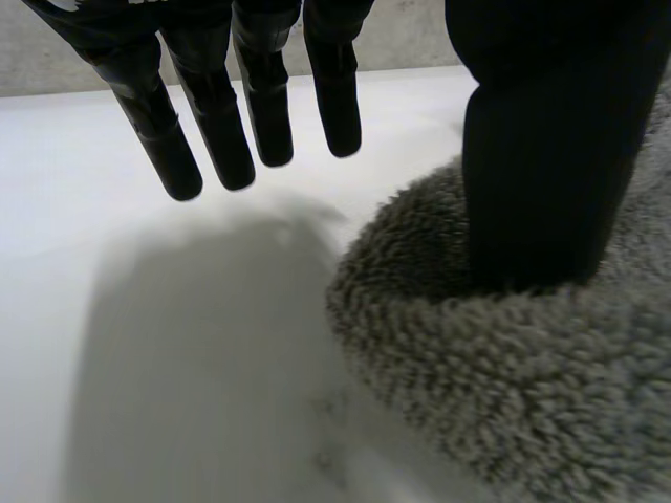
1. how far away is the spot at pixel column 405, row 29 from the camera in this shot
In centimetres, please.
Approx. 75.4 centimetres.
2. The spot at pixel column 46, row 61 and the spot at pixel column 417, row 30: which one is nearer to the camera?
The spot at pixel column 46, row 61.
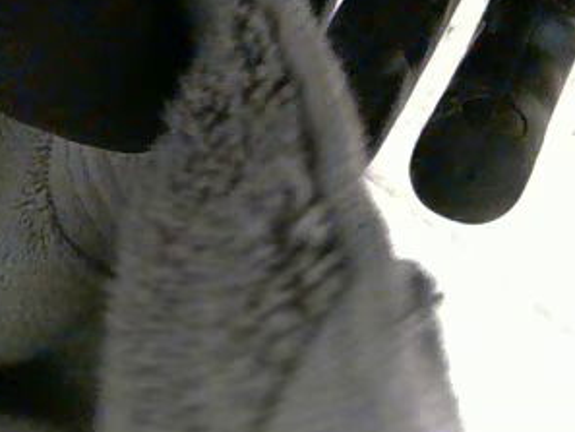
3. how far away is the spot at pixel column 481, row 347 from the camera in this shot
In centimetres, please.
Approx. 58.2 centimetres.
